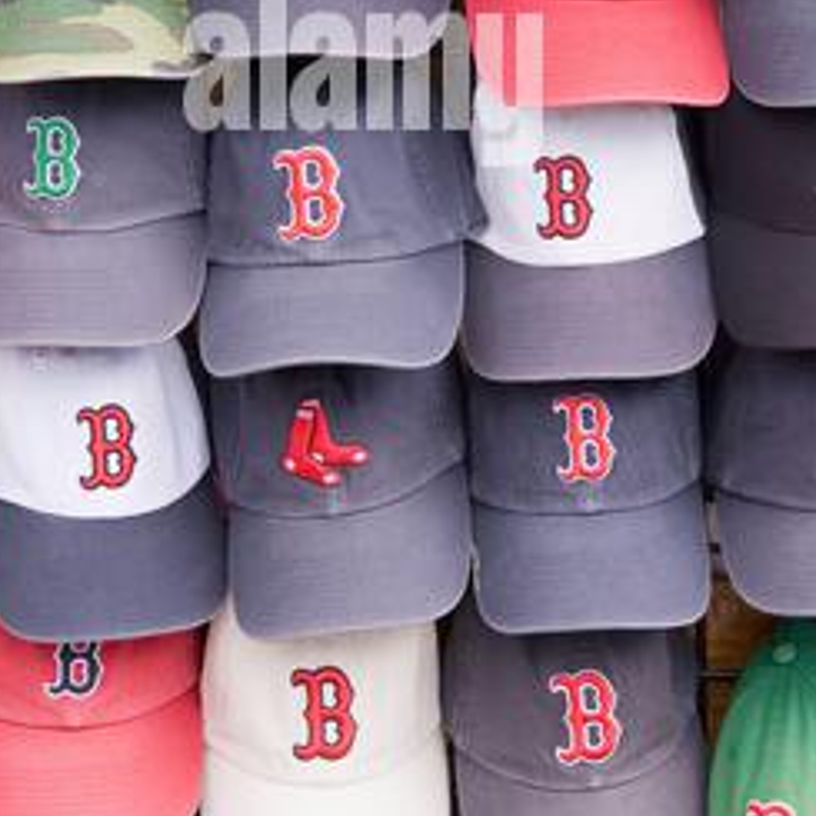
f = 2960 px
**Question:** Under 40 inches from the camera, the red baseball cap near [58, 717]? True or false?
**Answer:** False

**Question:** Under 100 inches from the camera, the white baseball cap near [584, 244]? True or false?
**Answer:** True

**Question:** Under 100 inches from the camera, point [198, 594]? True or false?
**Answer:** True

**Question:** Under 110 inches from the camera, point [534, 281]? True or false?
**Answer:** True

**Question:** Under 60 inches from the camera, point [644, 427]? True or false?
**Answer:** False

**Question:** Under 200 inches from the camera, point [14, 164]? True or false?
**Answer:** True

